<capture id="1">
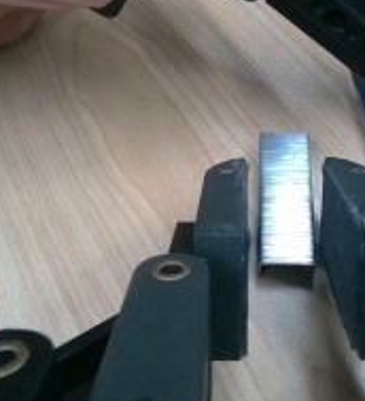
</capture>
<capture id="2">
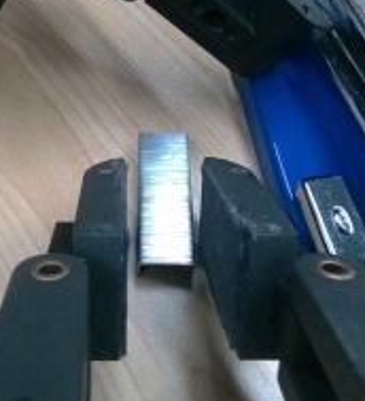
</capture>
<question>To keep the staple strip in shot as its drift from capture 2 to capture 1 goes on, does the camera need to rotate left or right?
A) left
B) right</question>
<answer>B</answer>
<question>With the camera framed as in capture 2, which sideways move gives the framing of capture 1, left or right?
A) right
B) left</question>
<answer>B</answer>
